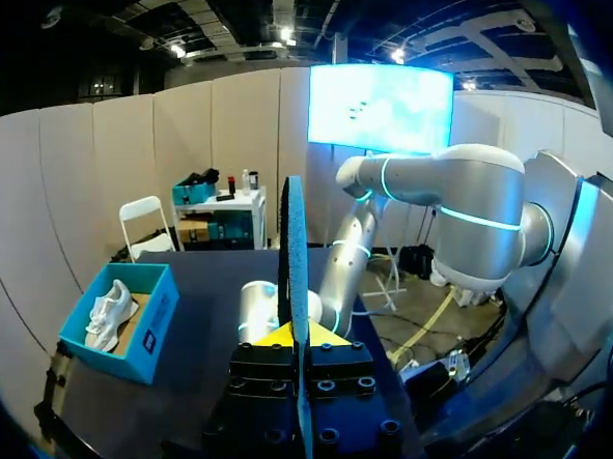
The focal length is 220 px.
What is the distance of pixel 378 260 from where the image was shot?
236.4cm

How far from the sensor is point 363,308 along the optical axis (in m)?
0.696

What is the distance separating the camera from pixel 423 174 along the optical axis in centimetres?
29.2

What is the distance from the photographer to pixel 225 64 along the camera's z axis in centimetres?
450.1

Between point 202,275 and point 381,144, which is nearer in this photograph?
point 202,275

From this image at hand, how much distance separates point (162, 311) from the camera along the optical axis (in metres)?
0.517

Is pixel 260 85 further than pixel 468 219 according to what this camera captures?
Yes

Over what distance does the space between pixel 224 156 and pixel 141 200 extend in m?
0.943

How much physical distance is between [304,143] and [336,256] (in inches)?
65.55

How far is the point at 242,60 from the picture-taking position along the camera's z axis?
4480 mm

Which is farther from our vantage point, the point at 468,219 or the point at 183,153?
the point at 183,153

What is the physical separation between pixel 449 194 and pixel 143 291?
92.3 cm

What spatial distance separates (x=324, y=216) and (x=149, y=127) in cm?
227.6

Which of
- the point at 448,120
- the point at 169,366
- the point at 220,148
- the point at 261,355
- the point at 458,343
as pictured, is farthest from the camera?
the point at 220,148

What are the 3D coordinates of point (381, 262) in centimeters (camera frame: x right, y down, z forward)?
(83.0, 36.3, 231.9)

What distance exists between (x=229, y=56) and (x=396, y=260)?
6.395 metres

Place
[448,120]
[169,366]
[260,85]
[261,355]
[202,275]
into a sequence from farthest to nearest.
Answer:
[260,85], [448,120], [202,275], [169,366], [261,355]

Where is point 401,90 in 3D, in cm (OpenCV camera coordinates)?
(62.2, -91.2, 112.3)

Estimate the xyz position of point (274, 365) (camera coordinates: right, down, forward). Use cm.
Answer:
(-1.2, 5.3, 7.3)

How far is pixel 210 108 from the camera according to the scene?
6.074 ft

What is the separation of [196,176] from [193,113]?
81.1cm

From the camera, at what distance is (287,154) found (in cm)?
199.6

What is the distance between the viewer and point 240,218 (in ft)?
6.013
